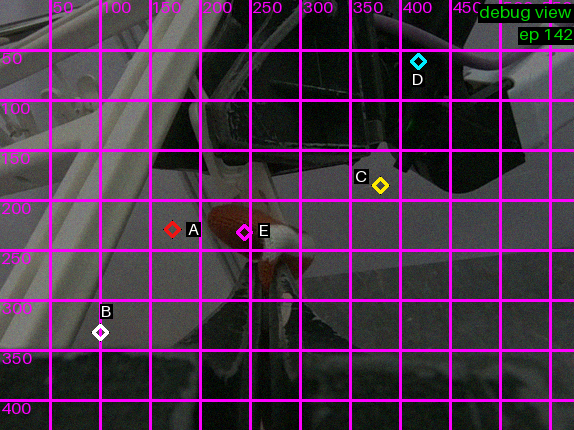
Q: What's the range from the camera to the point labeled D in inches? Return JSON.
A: {"value_in": 10}
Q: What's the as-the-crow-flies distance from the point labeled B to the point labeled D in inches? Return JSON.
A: {"value_in": 23}
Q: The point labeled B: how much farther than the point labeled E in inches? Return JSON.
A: {"value_in": 19}
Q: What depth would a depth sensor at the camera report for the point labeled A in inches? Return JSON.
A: {"value_in": 32}
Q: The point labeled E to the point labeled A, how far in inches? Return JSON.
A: {"value_in": 29}
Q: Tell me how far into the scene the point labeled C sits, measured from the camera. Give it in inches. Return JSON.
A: {"value_in": 32}
